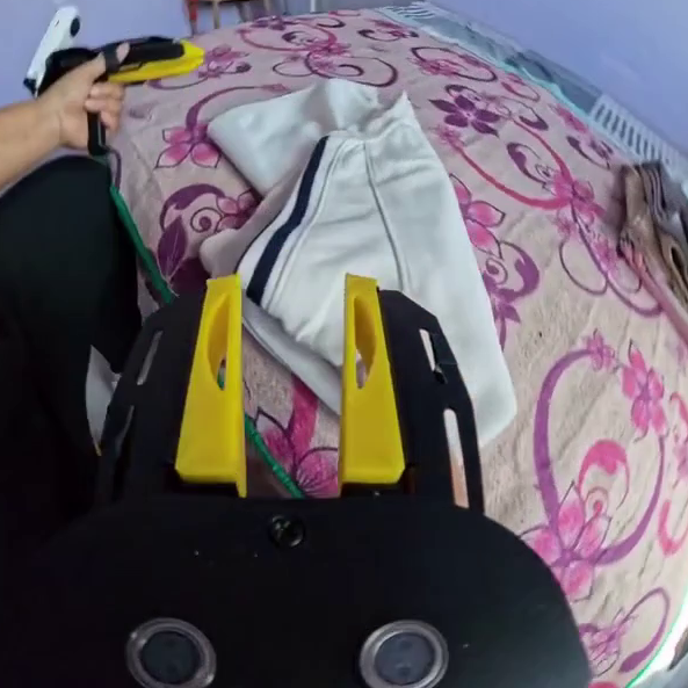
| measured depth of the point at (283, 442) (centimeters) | 24 |
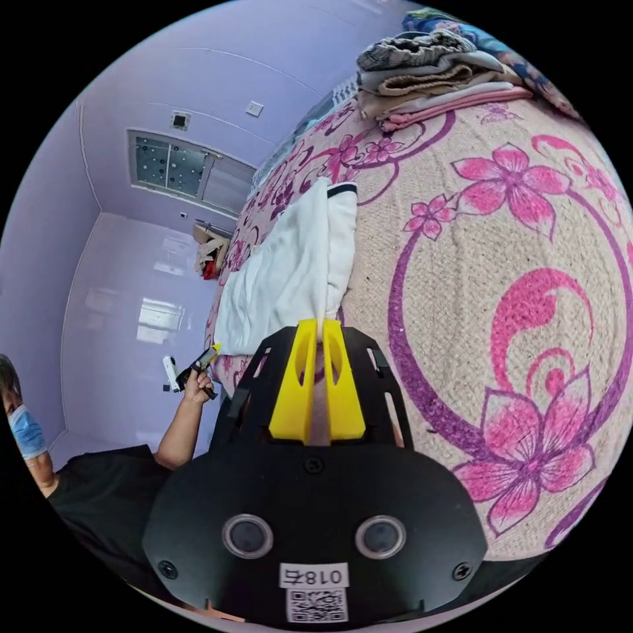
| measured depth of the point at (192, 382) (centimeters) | 46 |
